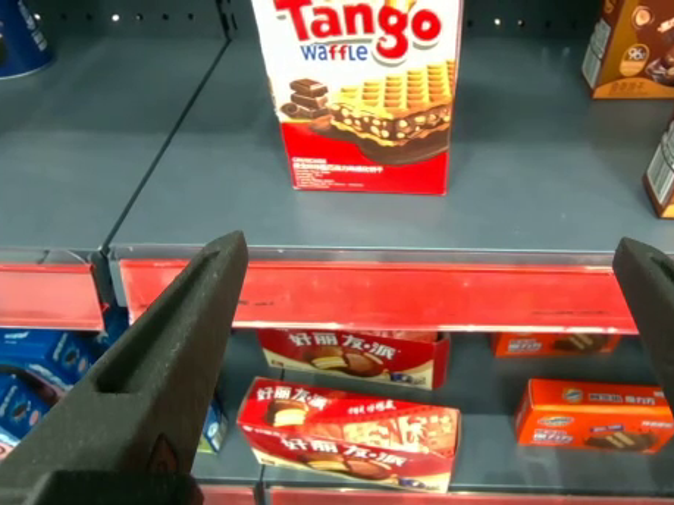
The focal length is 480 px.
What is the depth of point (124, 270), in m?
0.283
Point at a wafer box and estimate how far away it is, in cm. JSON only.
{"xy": [576, 413], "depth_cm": 59.0}
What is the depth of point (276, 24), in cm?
25.4
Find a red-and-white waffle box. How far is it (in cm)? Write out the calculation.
Location: (400, 358)
Edge pixels: (265, 357), (446, 360)
Span in the image = sqrt((446 - 265)**2 + (360 - 357)**2) = 181 px
Actual span ~ 26.5 cm
Distance = focal length * actual span / span in the image = 480 * 26.5 / 181 = 70.3 cm
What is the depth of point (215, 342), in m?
0.098
